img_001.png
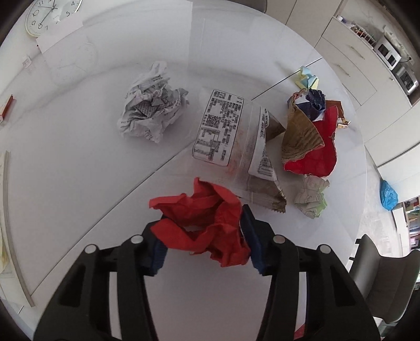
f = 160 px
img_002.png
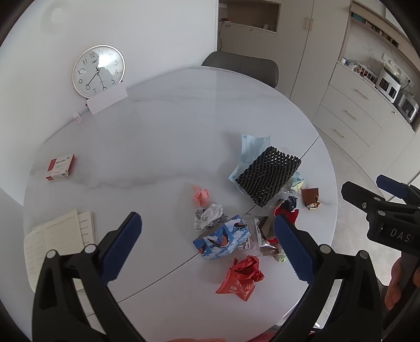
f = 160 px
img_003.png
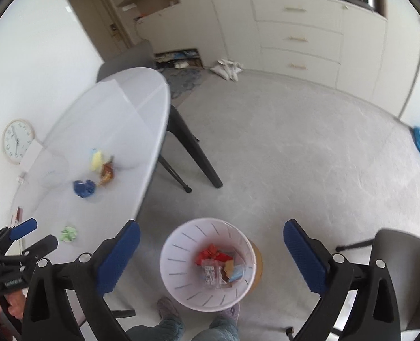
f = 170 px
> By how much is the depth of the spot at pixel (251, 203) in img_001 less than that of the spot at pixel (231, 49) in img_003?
1.388 m.
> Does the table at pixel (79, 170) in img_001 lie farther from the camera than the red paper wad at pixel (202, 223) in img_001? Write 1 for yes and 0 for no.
1
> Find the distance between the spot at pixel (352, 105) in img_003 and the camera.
1.098 m.
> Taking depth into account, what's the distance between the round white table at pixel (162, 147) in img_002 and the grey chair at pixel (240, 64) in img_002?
0.737 m.
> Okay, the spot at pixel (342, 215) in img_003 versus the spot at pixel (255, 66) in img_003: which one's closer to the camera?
The spot at pixel (342, 215) in img_003.
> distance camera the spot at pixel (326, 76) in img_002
1.135 m.
